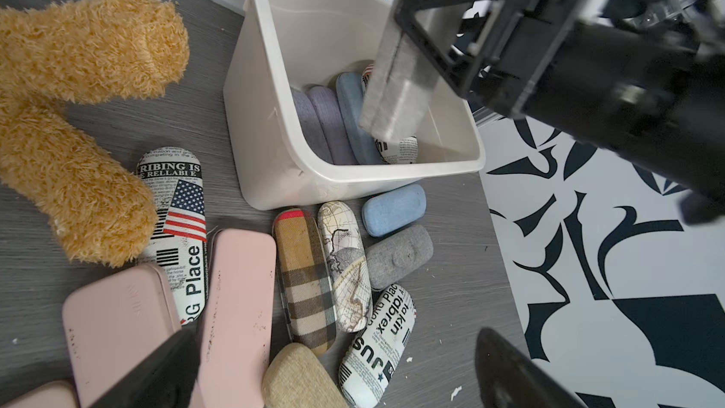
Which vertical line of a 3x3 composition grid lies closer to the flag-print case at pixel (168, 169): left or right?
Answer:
Left
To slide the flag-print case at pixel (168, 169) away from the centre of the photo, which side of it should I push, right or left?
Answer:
Right
